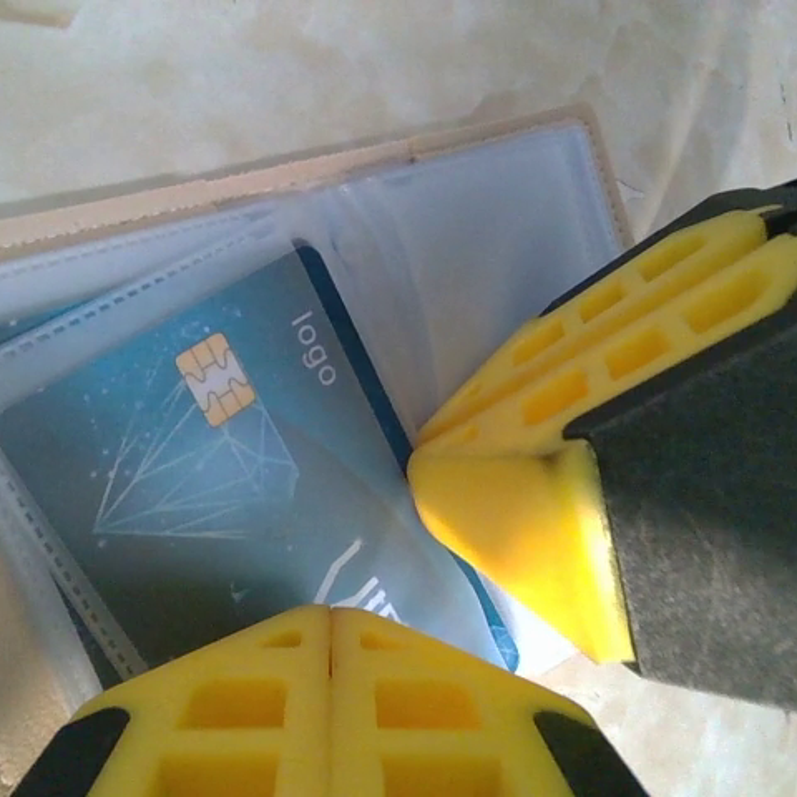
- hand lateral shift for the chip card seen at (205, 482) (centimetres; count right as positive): -1.8
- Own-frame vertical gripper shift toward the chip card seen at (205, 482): up
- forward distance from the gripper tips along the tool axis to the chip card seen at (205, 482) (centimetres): 1.0
